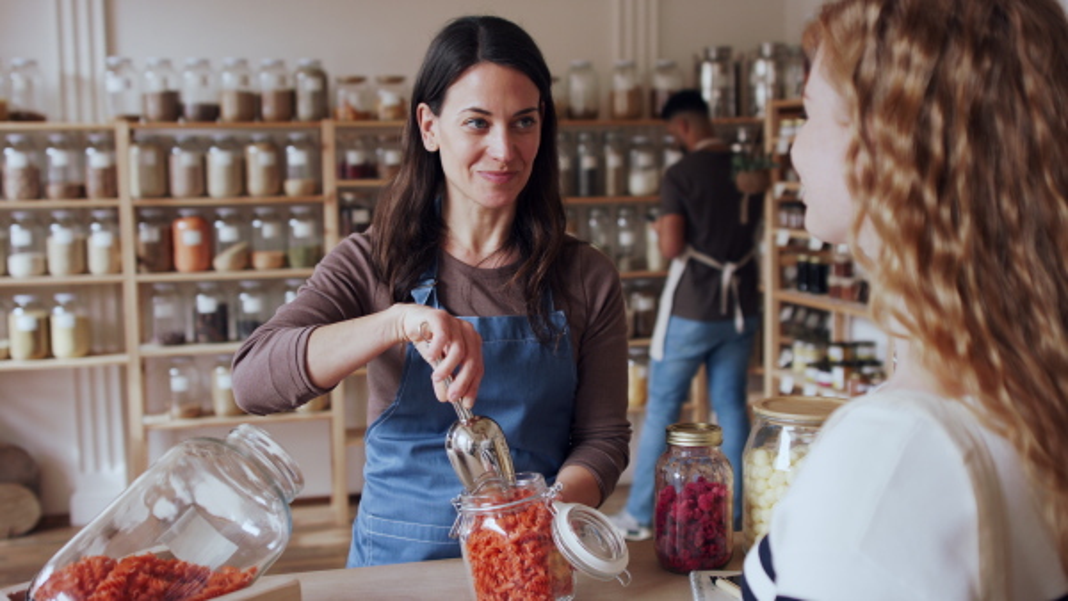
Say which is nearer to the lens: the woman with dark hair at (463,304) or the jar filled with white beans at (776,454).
the jar filled with white beans

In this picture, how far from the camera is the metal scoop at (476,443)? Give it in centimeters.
approximately 164.3 cm

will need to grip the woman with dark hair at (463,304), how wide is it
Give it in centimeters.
approximately 40.3 cm

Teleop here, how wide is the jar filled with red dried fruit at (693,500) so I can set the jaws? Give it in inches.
approximately 3.4 in

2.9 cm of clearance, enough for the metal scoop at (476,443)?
no

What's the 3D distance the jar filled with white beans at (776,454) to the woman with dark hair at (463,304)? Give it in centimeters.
approximately 47.8 cm

